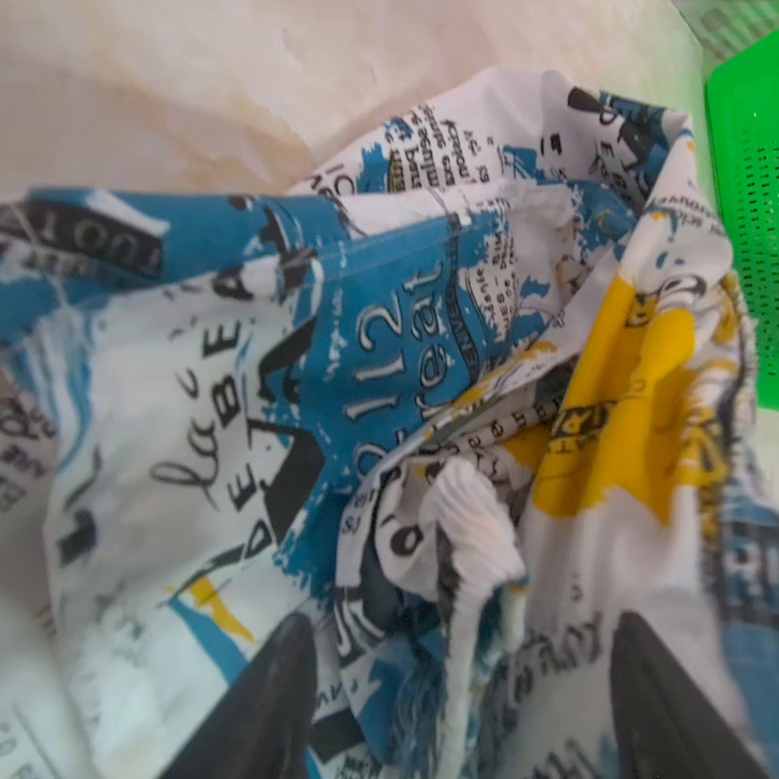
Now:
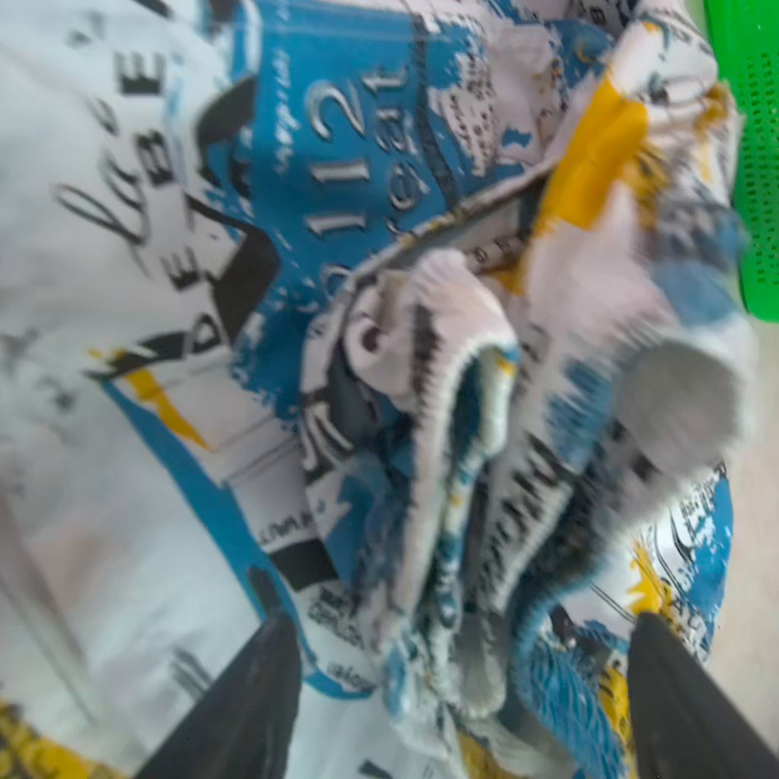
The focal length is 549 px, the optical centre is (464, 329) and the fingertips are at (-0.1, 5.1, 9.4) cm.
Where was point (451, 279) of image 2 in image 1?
[466, 505]
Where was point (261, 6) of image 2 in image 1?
[326, 263]
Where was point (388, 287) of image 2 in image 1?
[411, 478]
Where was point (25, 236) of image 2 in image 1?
[124, 514]
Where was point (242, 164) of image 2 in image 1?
[295, 380]
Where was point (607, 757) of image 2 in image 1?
out of view
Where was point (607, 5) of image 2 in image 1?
[627, 176]
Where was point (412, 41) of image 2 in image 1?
[447, 239]
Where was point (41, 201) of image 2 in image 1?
[139, 482]
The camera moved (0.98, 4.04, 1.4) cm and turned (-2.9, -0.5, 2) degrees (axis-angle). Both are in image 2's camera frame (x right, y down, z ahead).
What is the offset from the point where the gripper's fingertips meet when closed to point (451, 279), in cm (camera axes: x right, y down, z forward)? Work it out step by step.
Same point in image 1: (466, 505)
Lens distortion: small
Without the rotation = (466, 505) rotated by (2.9, 0.5, -2) degrees = (476, 475)
Shift in y = 475 - 279 = 196 px
Pixels from centre = 475 - 329 = 146 px
Depth = (focal length * move down - pixels from centre * move ahead) / shift = (549 * 4.04 - 146 * 1.4) / 196 = (2217.96 - 204.4) / 196 = 2013.56 / 196 = 10.3 cm
Right of the camera = (x - centre x) * depth / focal length = (451 - 464) * 10.3 / 549 = -0.2 cm
Down from the camera = (y - centre y) * depth / focal length = (279 - 329) * 10.3 / 549 = -0.9 cm
Offset = (right, down, depth) - fingertips = (-0.2, -0.9, 10.3) - (-0.1, 5.1, 9.4) = (-0.1, -6.0, 0.9) cm
Between the fingers? no
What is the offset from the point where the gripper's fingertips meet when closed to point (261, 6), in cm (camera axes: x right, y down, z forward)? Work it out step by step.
Same point in image 1: (326, 263)
Lens distortion: small
Without the rotation = (326, 263) rotated by (2.9, 0.5, -2) degrees = (327, 240)
Shift in y = 240 - 6 = 234 px
Pixels from centre = 240 - 329 = -89 px
Depth = (focal length * move down - pixels from centre * move ahead) / shift = (549 * 4.04 - (-89) * 1.4) / 234 = (2217.96 - (-124.6)) / 234 = 2342.56 / 234 = 10.0 cm
Right of the camera: about -3.7 cm
Down from the camera: about -5.5 cm
Offset = (right, down, depth) - fingertips = (-3.7, -5.5, 10.0) - (-0.1, 5.1, 9.4) = (-3.6, -10.6, 0.6) cm
Between the fingers? no
